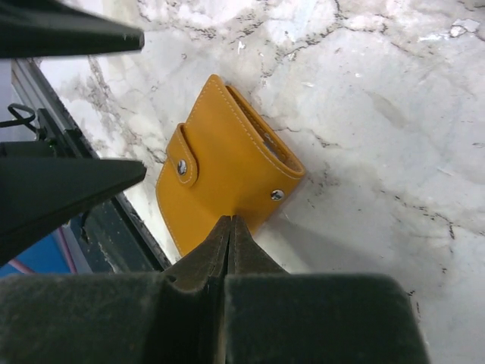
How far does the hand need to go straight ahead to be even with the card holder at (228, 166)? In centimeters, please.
About 2.6 centimeters.
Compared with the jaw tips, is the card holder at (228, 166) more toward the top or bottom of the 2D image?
Top.
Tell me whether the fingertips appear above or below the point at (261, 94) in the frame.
Below.
